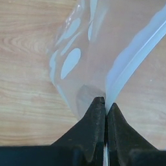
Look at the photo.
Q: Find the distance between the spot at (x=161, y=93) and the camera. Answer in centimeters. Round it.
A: 40 cm.
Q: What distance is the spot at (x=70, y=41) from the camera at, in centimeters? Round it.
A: 38 cm.
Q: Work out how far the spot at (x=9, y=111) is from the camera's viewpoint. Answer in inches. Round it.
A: 16 in.
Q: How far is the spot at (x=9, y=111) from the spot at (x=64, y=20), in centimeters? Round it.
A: 17 cm.
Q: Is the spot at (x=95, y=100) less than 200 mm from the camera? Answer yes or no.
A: Yes.
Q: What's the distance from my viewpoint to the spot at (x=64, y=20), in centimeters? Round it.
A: 38 cm.
